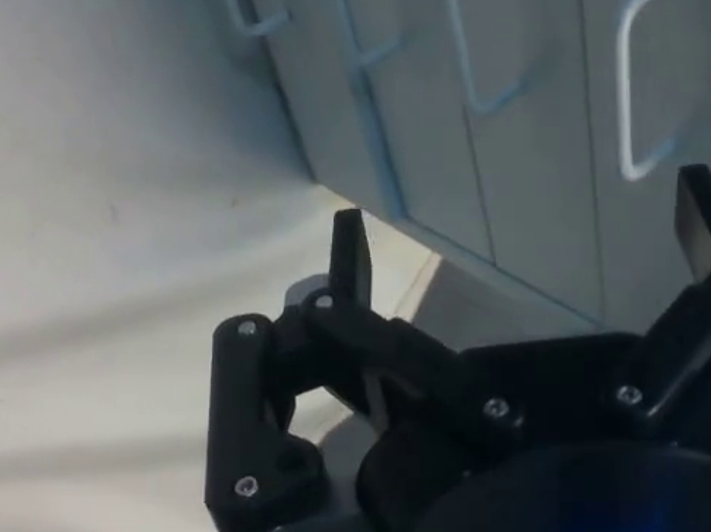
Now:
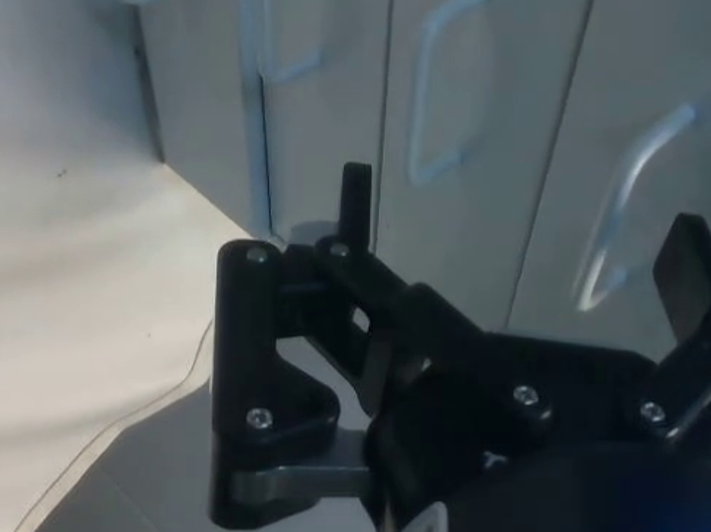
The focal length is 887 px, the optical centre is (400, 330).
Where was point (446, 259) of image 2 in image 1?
[536, 192]
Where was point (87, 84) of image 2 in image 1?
[240, 121]
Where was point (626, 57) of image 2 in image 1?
out of view
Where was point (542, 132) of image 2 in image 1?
[571, 39]
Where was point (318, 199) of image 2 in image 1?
[430, 173]
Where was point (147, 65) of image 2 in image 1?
[287, 98]
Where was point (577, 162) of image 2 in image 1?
[605, 57]
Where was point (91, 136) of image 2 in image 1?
[251, 167]
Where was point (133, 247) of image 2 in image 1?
[304, 264]
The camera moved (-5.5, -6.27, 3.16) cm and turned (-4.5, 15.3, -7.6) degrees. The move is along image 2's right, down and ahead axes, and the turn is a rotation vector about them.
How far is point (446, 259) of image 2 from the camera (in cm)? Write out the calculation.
In image 1: (536, 192)
Lens distortion: small
With the camera's turn undone = (536, 192) rotated by (4.5, -15.3, 7.6) degrees = (320, 124)
Shift in y = 124 − 259 = -135 px
Pixels from centre = 124 − 330 = -206 px
Depth = (focal length × move down − pixels from centre × move ahead) / shift = (887 × (-6.27) − (-206) × 3.16) / (-135) = (-5561.49 − (-650.96)) / (-135) = -4910.53 / (-135) = 36.4 cm
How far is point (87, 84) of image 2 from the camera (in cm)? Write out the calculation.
In image 1: (240, 121)
Lens distortion: small
With the camera's turn undone = (240, 121) rotated by (4.5, -15.3, 7.6) degrees = (8, -15)
Shift in y = -15 − 84 = -99 px
Pixels from centre = -15 − 330 = -345 px
Depth = (focal length × move down − pixels from centre × move ahead) / shift = (887 × (-6.27) − (-345) × 3.16) / (-99) = (-5561.49 − (-1090.2)) / (-99) = -4471.29 / (-99) = 45.2 cm
